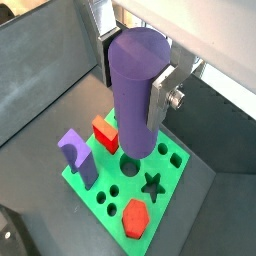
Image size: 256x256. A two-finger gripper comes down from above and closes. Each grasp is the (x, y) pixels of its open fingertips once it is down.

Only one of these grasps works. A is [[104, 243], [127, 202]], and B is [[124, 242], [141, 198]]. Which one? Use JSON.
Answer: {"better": "B", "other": "finger_hits_object"}

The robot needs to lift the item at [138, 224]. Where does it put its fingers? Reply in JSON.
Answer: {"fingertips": [[118, 210], [151, 230]]}

